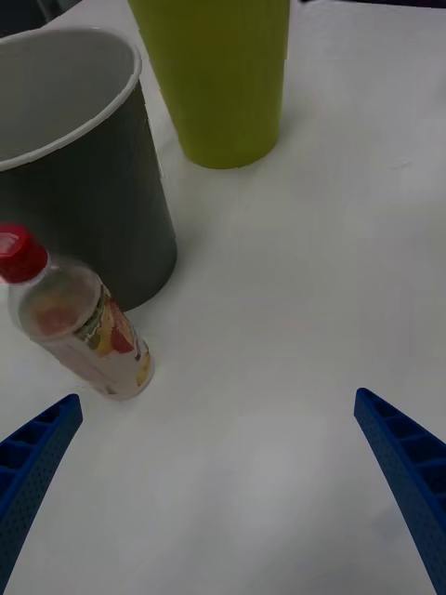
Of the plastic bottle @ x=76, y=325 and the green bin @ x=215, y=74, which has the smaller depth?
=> the plastic bottle
